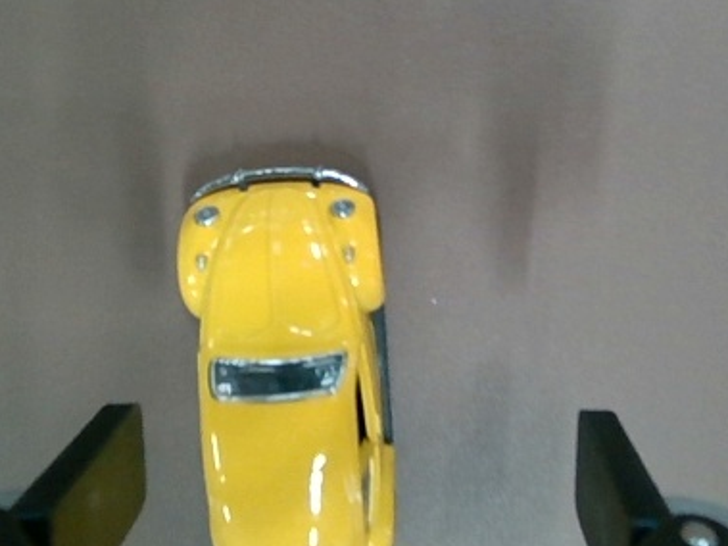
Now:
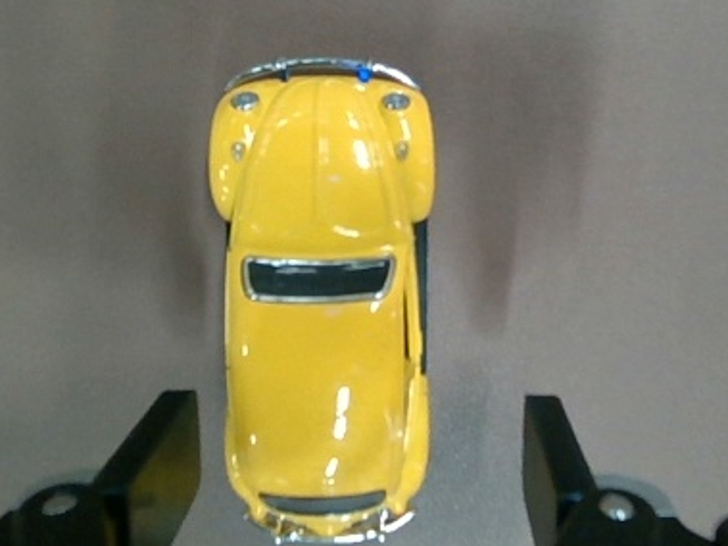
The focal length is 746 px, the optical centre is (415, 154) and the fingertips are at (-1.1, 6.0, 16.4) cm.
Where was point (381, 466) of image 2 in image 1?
[345, 540]
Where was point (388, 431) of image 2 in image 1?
[350, 507]
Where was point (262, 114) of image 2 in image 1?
[222, 227]
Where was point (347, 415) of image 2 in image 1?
[311, 496]
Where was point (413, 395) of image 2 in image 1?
[374, 470]
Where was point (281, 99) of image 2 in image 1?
[239, 210]
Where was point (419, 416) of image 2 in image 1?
[383, 485]
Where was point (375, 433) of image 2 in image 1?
[337, 511]
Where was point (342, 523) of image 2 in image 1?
out of view
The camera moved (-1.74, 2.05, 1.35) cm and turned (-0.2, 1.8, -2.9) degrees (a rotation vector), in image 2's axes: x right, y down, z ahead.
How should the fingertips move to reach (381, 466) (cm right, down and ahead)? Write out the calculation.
Same point in image 1: (345, 540)
Lens distortion: small
With the camera's turn undone = (345, 540) rotated by (0.2, -1.8, 2.9) degrees = (302, 534)
Shift in x = 302 - 381 = -79 px
Pixels from centre = 302 - 415 = -113 px
Depth = (focal length * move right - pixels from centre * move ahead) / shift = (746 * (-1.74) - (-113) * 1.35) / (-79) = (-1298.04 - (-152.55)) / (-79) = -1145.49 / (-79) = 14.5 cm
Right of the camera = (x - centre x) * depth / focal length = (381 - 415) * 14.5 / 746 = -0.7 cm
Down from the camera = (y - centre y) * depth / focal length = (466 - 154) * 14.5 / 746 = 6.1 cm
From the fingertips = (right, down, depth) - fingertips = (-0.7, 6.1, 14.5) - (-1.1, 6.0, 16.4) = (0.4, 0.1, -1.9) cm
Is that point where the fingertips would close? yes
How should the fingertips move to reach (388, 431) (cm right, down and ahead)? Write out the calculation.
Same point in image 1: (350, 507)
Lens distortion: small
With the camera's turn undone = (350, 507) rotated by (0.2, -1.8, 2.9) degrees = (309, 501)
Shift in x = 309 - 388 = -79 px
Pixels from centre = 309 - 415 = -106 px
Depth = (focal length * move right - pixels from centre * move ahead) / shift = (746 * (-1.74) - (-106) * 1.35) / (-79) = (-1298.04 - (-143.1)) / (-79) = -1154.94 / (-79) = 14.6 cm
Right of the camera = (x - centre x) * depth / focal length = (388 - 415) * 14.6 / 746 = -0.5 cm
Down from the camera = (y - centre y) * depth / focal length = (431 - 154) * 14.6 / 746 = 5.4 cm
From the fingertips = (right, down, depth) - fingertips = (-0.5, 5.4, 14.6) - (-1.1, 6.0, 16.4) = (0.6, -0.6, -1.8) cm
Is that point where the fingertips would close? yes
